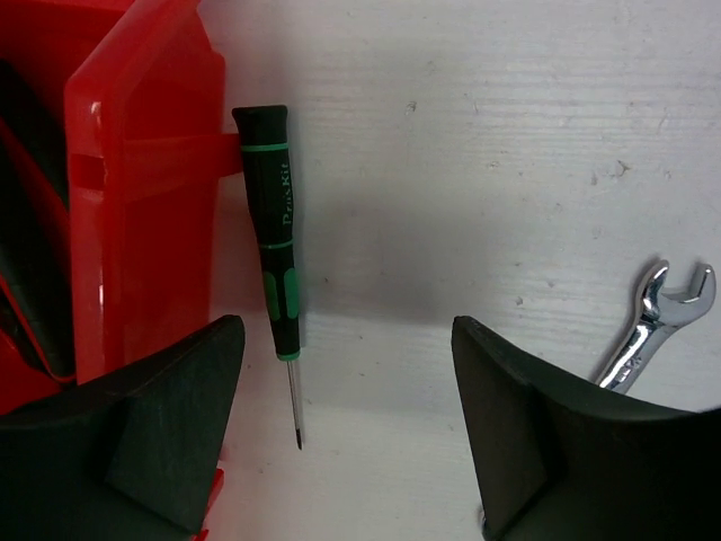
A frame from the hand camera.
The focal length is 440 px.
Q: Is the spot at column 310, row 500 more in the foreground than the red tray at column 135, row 203? Write 1 for yes and 0 for no.
A: 0
Q: Is the spot at column 162, row 74 more in the foreground than the spot at column 598, row 229? Write 1 for yes and 0 for no.
A: 1
Q: Is the spot at column 282, row 344 more in the foreground than the spot at column 73, row 262? Write 1 for yes and 0 for no.
A: 0
Q: Is the spot at column 152, row 438 more in the foreground than the spot at column 196, row 293? Write 1 for yes and 0 for no.
A: 1
Q: Now find how far the spot at column 152, row 438 is from the red tray at column 135, row 203. Answer in m.
A: 0.058
Q: Could you tell me how far apart the spot at column 282, row 344 and the spot at column 598, row 229 really are, in m?
A: 0.120
